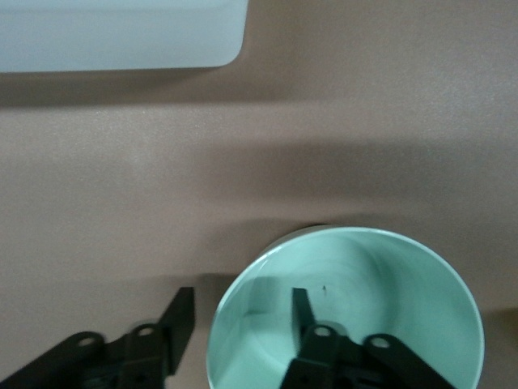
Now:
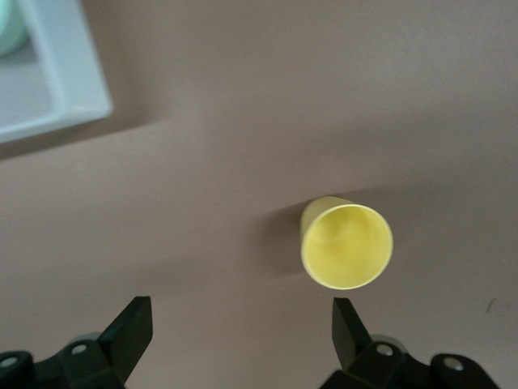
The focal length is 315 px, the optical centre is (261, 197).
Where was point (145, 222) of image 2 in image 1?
[248, 290]
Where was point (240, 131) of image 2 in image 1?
[479, 156]
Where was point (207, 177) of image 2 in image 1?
[391, 230]
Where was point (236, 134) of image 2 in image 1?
[469, 161]
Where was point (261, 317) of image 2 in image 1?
out of view
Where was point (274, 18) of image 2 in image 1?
out of view
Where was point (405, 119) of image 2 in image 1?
out of view
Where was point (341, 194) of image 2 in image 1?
out of view
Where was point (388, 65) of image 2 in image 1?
out of view
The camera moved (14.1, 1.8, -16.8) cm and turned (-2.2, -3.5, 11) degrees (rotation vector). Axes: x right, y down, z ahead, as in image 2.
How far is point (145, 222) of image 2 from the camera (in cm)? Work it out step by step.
Same point in image 1: (248, 290)
Lens distortion: small
With the camera's turn undone = (248, 290) rotated by (2.2, 3.5, -11) degrees = (284, 276)
Parallax in x = 284 − 145 = 139 px
Pixels from centre = 284 − 261 = 23 px
Depth = (focal length × move right − pixels from centre × move ahead) / parallax = (315 × 14.1 − 23 × (-16.8)) / 139 = (4441.5 − (-386.4)) / 139 = 4827.9 / 139 = 34.7 cm
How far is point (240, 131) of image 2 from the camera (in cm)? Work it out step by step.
Same point in image 1: (479, 156)
Lens distortion: small
With the camera's turn undone = (479, 156) rotated by (2.2, 3.5, -11) degrees = (497, 96)
Parallax in x = 497 − 240 = 257 px
Pixels from centre = 497 − 261 = 236 px
Depth = (focal length × move right − pixels from centre × move ahead) / parallax = (315 × 14.1 − 236 × (-16.8)) / 257 = (4441.5 − (-3964.8)) / 257 = 8406.3 / 257 = 32.7 cm
